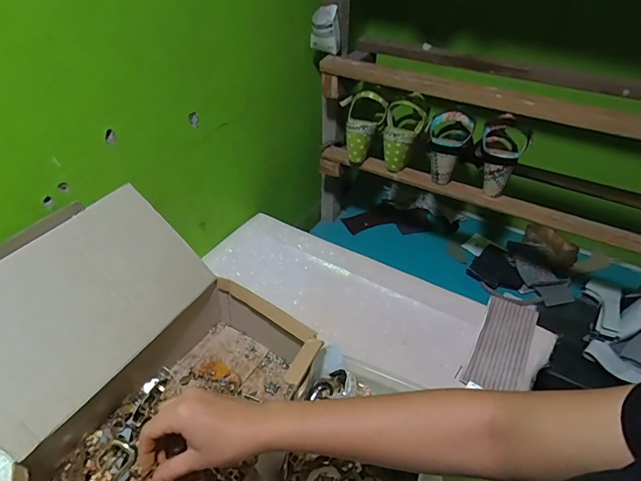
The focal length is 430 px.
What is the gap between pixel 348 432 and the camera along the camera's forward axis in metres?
0.366

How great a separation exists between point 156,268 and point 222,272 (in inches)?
8.49

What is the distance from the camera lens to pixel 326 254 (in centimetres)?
83.8

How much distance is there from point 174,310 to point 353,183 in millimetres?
783

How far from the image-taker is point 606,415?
270 millimetres

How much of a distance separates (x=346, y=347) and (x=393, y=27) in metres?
0.876

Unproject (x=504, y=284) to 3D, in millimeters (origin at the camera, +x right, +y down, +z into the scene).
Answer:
(425, 102, 985)

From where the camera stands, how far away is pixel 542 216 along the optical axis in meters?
0.795

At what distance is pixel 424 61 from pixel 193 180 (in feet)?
1.799

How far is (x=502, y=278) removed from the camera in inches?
39.04

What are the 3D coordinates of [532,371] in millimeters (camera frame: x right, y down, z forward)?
(334, 206, 671)

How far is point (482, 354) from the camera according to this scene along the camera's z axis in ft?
2.230

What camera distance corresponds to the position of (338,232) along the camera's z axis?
45.86 inches

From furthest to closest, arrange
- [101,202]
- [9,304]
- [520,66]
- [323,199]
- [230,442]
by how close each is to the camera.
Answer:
[323,199] > [520,66] > [101,202] > [9,304] > [230,442]

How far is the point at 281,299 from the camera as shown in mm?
777

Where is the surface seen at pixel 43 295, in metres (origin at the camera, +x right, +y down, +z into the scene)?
(-0.340, 0.068, 0.523)

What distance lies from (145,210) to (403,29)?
2.819 ft

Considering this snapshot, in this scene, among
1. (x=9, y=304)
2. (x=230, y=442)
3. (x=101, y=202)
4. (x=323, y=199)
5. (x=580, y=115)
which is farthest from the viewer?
(x=323, y=199)

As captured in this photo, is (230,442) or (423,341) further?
(423,341)

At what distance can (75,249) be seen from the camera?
21.92 inches

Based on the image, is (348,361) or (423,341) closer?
(348,361)

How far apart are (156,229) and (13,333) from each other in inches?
8.39

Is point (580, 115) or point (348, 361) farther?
point (580, 115)
